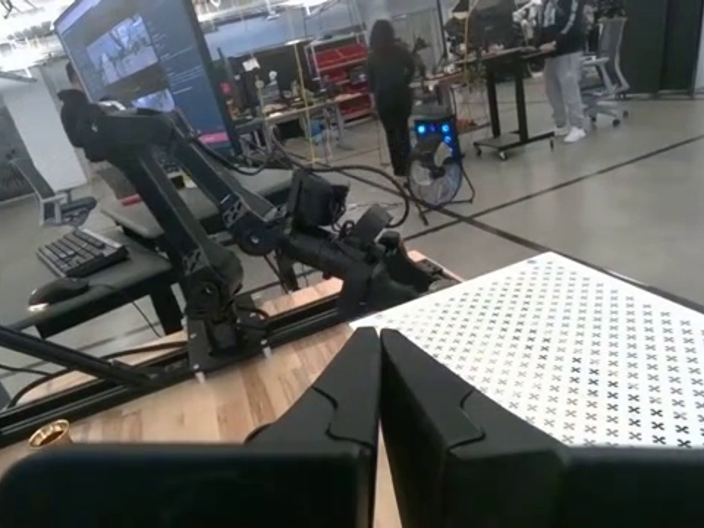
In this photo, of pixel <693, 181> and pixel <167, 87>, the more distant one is pixel <693, 181>.
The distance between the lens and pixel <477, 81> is fifteen feet.
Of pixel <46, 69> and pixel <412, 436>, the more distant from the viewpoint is pixel <46, 69>.
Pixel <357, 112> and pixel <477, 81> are four feet apart.
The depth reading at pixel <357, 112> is seventeen feet.
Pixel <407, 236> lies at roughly eleven feet from the camera.
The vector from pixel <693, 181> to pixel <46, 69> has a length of eighteen feet.
